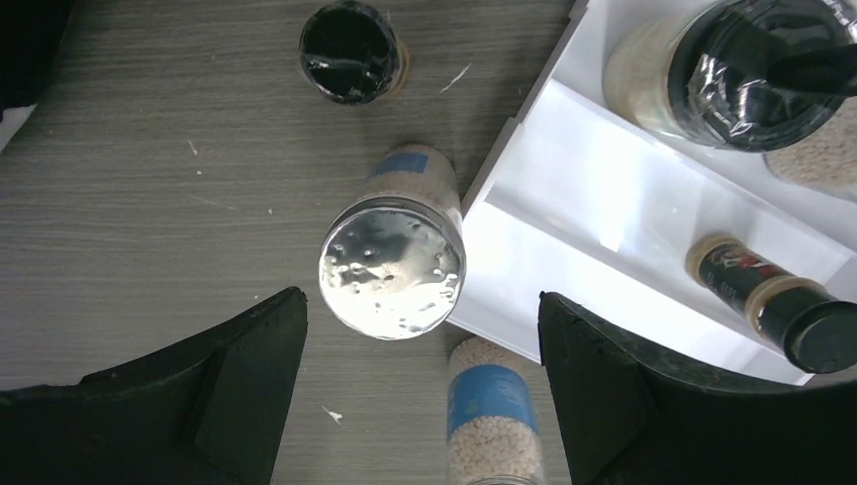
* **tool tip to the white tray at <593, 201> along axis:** 13 cm
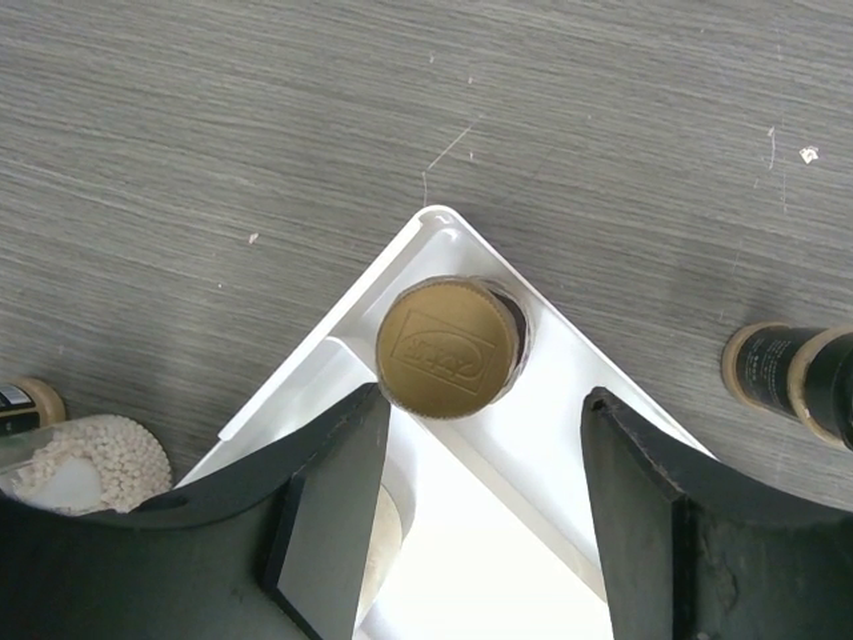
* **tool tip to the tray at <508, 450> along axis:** 5 cm
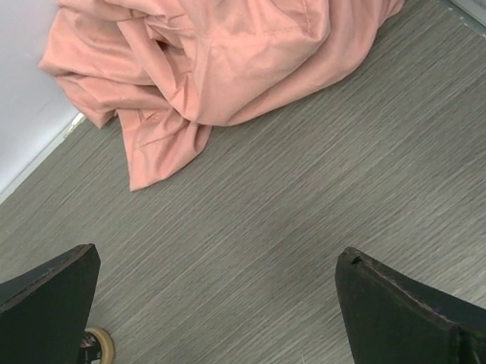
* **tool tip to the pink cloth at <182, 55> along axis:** 22 cm
